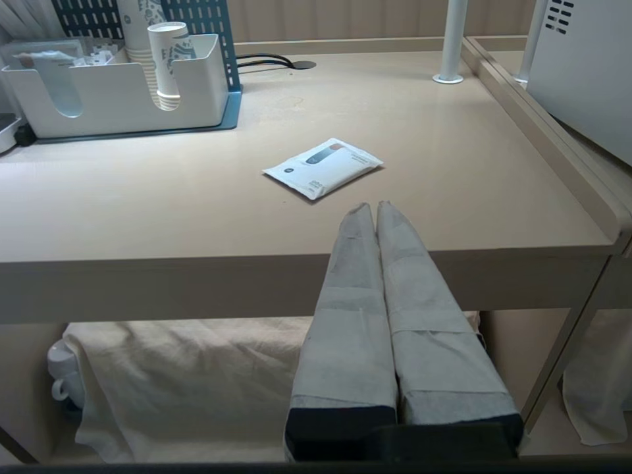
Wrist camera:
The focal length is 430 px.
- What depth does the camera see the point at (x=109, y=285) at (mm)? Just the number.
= 460
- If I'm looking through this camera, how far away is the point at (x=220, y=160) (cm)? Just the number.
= 58.7
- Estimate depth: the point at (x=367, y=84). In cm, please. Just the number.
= 79.4
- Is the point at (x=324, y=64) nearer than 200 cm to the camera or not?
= Yes
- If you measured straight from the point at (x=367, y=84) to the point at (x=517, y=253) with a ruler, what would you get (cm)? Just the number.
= 48.9
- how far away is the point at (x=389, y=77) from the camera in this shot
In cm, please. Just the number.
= 82.1
